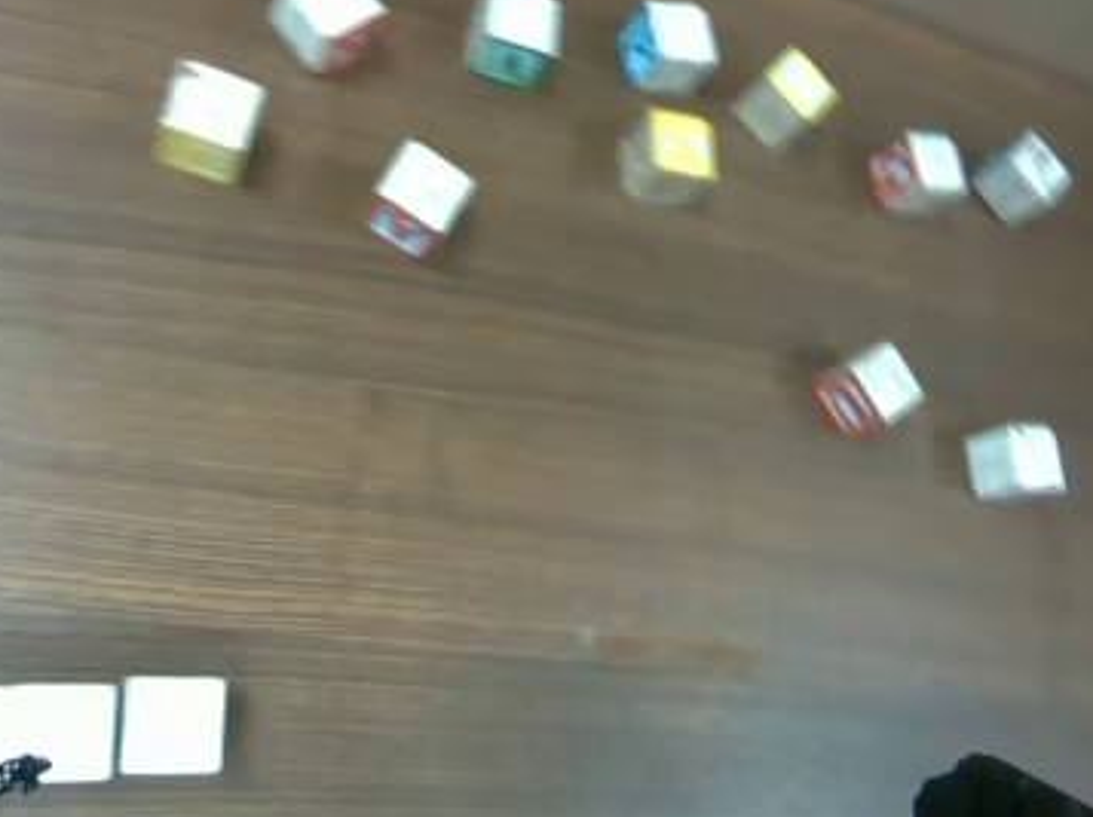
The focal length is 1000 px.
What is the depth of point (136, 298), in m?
0.38
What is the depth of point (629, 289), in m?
0.46
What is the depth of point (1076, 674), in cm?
50.2
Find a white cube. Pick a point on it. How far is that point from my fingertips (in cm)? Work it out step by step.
Where the fingertips would meet: at (462, 806), depth ≈ 9.5 cm
White cube: at (1008, 451), depth ≈ 48.6 cm
Forward = object depth - fingertip depth = 48.6 - 9.5 = 39.1 cm
Right of the fingertips ≈ 26.4 cm
Down from the fingertips ≈ -3.5 cm
Straight-line distance = sqrt(forward^2 + right^2 + down^2) = sqrt(39.1^2 + 26.4^2 + (-3.5)^2) = 47.3 cm
